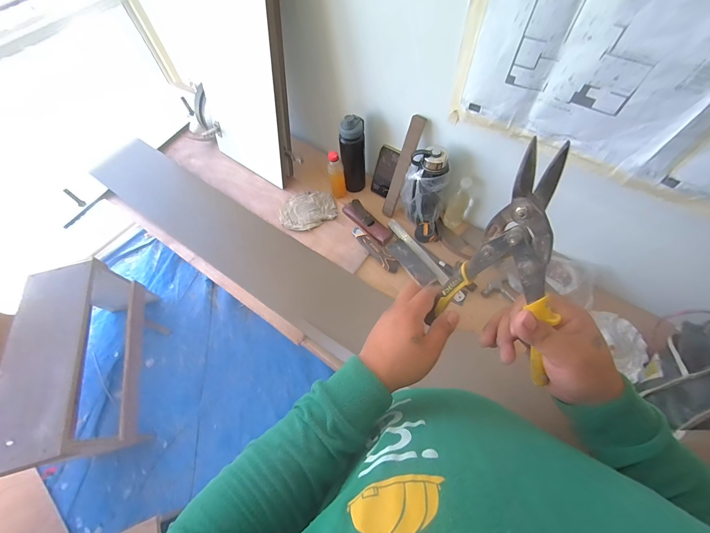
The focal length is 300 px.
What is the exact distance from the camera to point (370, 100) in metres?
0.88

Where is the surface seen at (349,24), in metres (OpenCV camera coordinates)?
(-0.017, -0.616, 0.762)

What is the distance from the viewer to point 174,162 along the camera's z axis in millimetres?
1138

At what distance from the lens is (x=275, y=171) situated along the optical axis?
1.03 metres

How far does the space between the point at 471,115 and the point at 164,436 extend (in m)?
1.62

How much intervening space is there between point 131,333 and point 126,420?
1.224 feet

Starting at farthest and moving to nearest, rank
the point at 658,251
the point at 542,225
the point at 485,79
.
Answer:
1. the point at 658,251
2. the point at 485,79
3. the point at 542,225

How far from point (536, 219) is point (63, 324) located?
1.48 metres

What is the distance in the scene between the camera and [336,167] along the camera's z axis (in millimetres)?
944

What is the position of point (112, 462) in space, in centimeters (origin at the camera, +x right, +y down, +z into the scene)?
(-101.5, 81.9, 124.4)

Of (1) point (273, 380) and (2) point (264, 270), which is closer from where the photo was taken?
(2) point (264, 270)

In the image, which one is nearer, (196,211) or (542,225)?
(542,225)

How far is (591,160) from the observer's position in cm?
60.5

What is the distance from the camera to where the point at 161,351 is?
144.4cm

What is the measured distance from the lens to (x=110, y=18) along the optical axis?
4.446 feet

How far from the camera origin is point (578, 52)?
0.49 m

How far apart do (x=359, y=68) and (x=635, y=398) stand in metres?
0.91

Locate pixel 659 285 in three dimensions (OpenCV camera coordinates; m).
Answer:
(0.744, 0.046, 0.734)

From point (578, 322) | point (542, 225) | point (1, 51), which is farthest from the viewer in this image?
point (1, 51)

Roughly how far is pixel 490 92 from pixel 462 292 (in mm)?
497

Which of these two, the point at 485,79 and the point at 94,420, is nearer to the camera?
the point at 485,79

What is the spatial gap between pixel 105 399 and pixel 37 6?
170.6 centimetres

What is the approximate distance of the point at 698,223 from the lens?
0.56 meters
